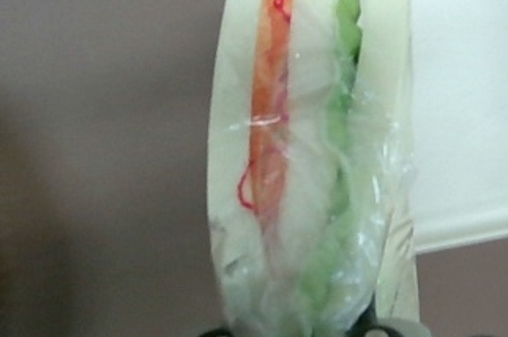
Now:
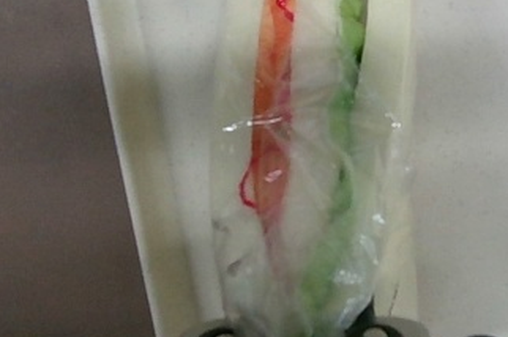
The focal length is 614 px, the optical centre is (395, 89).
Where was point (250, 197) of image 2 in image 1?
moved
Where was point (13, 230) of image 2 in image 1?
[194, 66]
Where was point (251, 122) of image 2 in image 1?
moved
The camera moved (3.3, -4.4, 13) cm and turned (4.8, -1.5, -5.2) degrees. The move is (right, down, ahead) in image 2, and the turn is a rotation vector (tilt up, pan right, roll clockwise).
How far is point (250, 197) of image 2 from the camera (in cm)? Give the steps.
Same point in image 1: it moved, so can't triangulate
Estimated depth ≈ 13.7 cm
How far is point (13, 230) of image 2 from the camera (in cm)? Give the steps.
Same point in image 1: (194, 66)
Lens distortion: small
Without the rotation = (194, 66) rotated by (-4.8, 1.5, 5.2) degrees = (212, 100)
Parallax in x = 212 - 13 = 199 px
Pixels from centre = 212 - 395 = -183 px
Depth = (focal length · move right - pixels from centre · move ahead) / parallax = (614 · 3.3 - (-183) · 13) / 199 = (2026.2 - (-2379)) / 199 = 4405.2 / 199 = 22.1 cm
